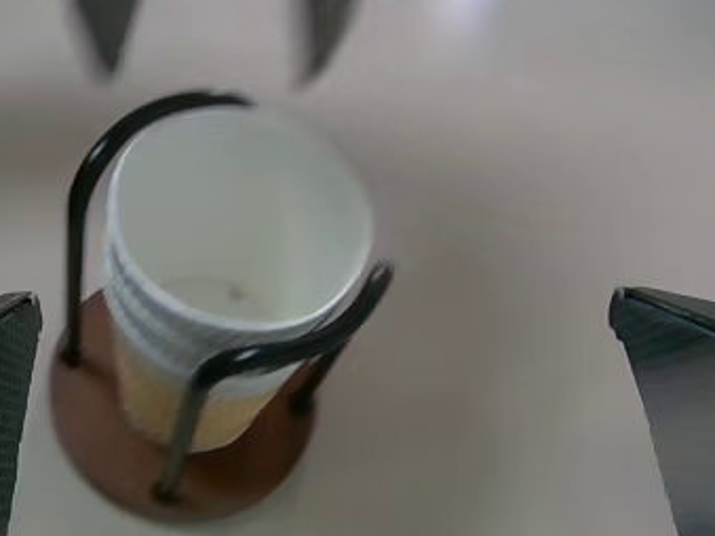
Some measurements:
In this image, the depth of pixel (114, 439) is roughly 29.8 cm.
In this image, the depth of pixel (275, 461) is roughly 31.1 cm.
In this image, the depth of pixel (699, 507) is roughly 9.0 cm.
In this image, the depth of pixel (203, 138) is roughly 23.2 cm.
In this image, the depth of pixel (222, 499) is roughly 29.9 cm.
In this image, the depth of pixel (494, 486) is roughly 34.0 cm.
